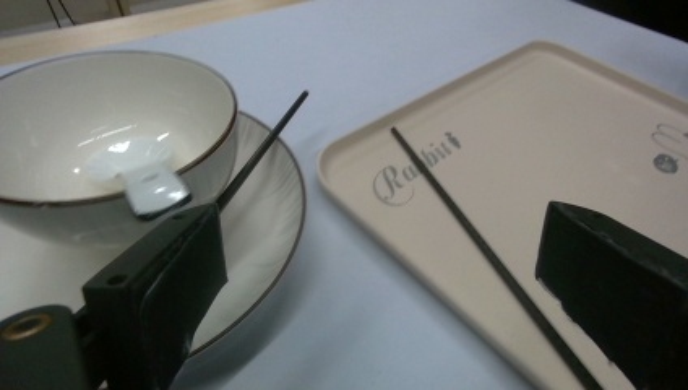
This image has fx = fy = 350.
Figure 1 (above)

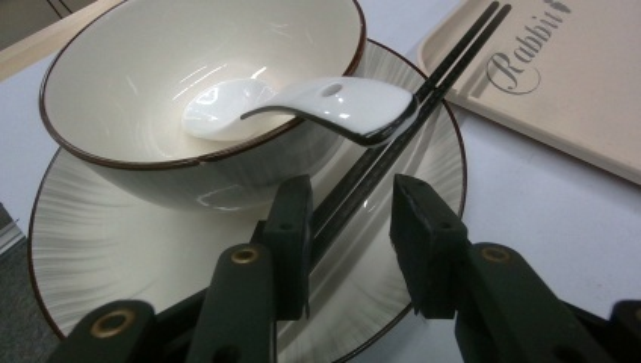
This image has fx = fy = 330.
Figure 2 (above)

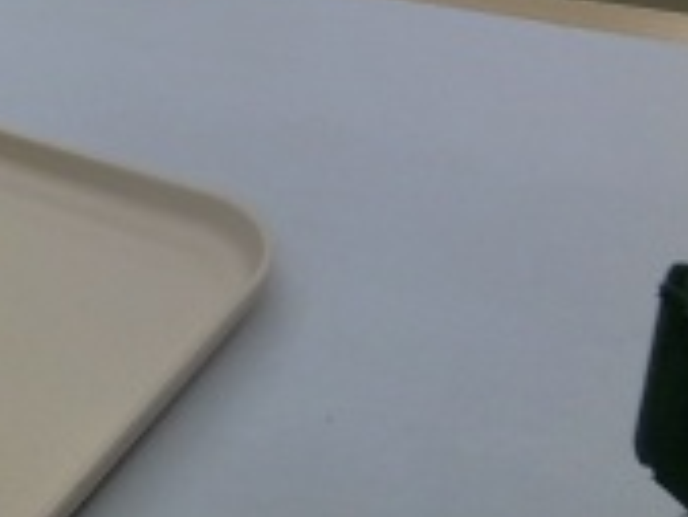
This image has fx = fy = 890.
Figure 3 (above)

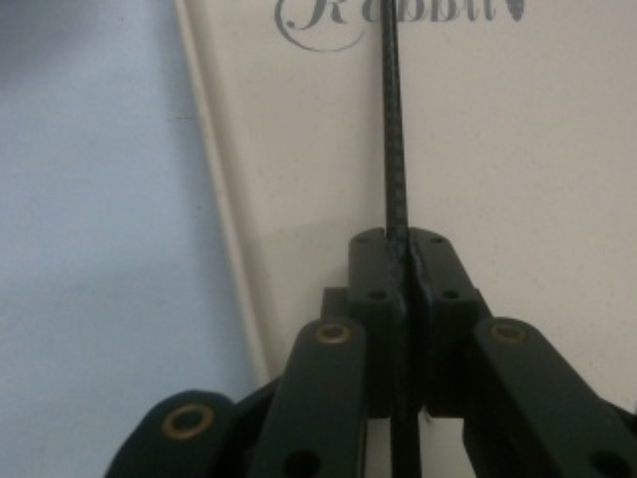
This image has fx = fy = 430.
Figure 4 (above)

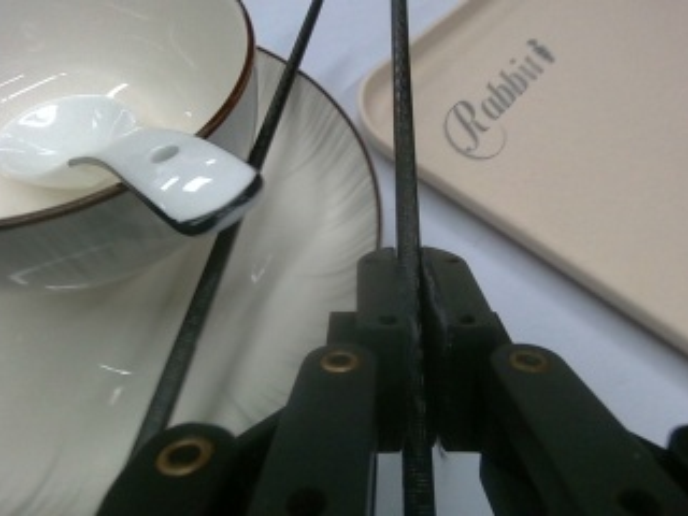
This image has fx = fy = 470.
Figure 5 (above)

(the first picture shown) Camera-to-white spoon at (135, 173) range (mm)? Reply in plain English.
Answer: 128mm, roughly.
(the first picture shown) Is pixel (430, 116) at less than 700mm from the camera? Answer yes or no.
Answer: Yes.
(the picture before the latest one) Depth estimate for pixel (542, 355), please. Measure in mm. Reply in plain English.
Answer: Roughly 64mm.
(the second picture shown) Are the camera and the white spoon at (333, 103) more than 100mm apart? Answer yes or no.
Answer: No.
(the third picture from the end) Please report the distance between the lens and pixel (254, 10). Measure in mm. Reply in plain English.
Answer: That's 453mm.
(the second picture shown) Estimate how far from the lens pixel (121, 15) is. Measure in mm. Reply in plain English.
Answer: It's 142mm away.
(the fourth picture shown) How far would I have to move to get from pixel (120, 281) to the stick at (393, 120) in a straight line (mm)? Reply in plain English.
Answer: Estimated: 86mm.
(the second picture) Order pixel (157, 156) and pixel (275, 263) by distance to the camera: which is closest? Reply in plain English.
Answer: It's pixel (275, 263).
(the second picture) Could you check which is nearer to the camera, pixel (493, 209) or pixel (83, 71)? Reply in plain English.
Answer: It looks like pixel (83, 71) is nearer.
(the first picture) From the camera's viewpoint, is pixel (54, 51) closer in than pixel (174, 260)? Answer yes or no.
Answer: No.
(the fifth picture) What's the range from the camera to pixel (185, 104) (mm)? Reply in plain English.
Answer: The depth is 155mm.
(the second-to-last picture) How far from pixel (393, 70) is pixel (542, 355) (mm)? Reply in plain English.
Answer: My estimate is 101mm.
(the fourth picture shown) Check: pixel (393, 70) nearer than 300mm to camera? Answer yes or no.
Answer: Yes.
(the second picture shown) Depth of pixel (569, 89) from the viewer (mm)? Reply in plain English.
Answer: Roughly 182mm from the viewpoint.
